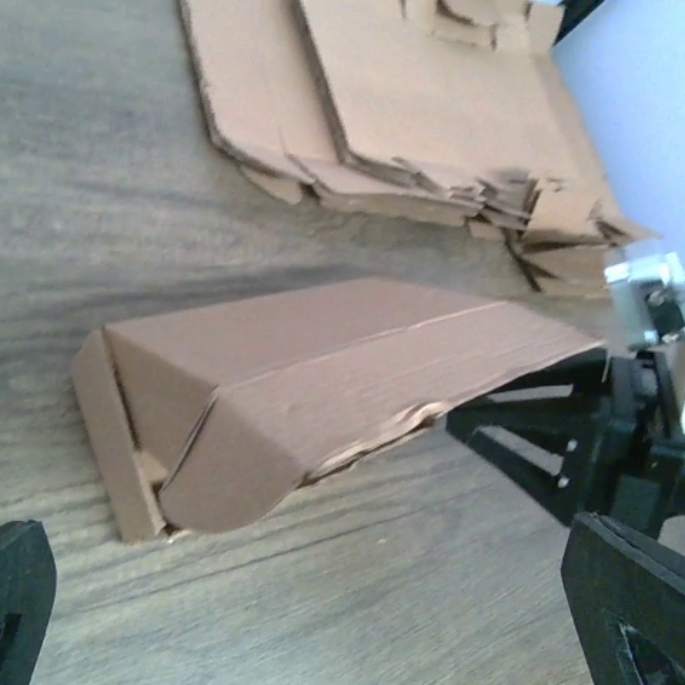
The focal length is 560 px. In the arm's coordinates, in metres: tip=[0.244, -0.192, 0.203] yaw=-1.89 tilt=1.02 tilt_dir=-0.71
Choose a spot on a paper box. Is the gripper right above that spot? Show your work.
Paper box: pixel (219, 407)
Spot straight below the gripper: (79, 600)
Offset right in the image ≈ 0.008 m
Offset up in the image ≈ 0.050 m
Image right, in the arm's axes = (cos(yaw), sin(yaw)) = (cos(-1.89), sin(-1.89)) = (-0.314, -0.949)
Image up, in the arm's axes = (-sin(yaw), cos(yaw)) = (0.949, -0.314)
Move = offset right × image right + offset up × image up = 0.008 × (-0.314, -0.949) + 0.050 × (0.949, -0.314) = (0.045, -0.023) m
Goal = tip + move = (0.244, -0.192) + (0.045, -0.023) = (0.289, -0.215) m
Length of the move = √(0.045² + (-0.023)²) = 0.051 m
Lined up (within 0.02 m)? 0.051 ≥ 0.02, so no
